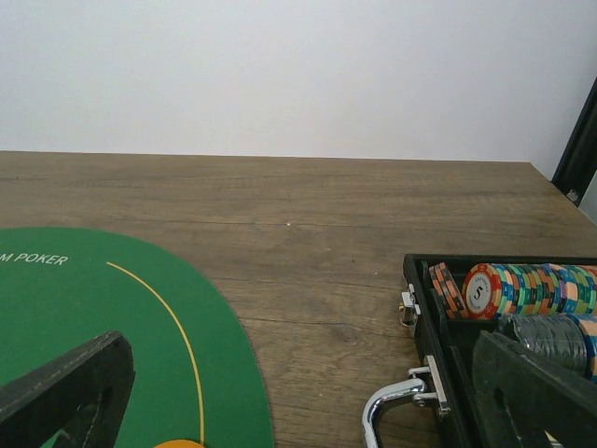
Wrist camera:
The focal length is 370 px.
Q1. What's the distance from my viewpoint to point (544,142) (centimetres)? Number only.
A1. 46.0

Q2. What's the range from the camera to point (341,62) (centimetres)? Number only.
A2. 43.3

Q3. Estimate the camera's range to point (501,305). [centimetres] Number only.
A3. 22.5

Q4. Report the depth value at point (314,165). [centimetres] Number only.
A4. 47.7

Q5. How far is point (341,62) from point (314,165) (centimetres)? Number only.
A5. 12.9

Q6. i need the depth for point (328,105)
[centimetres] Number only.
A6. 46.2

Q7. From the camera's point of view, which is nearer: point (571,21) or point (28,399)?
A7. point (28,399)

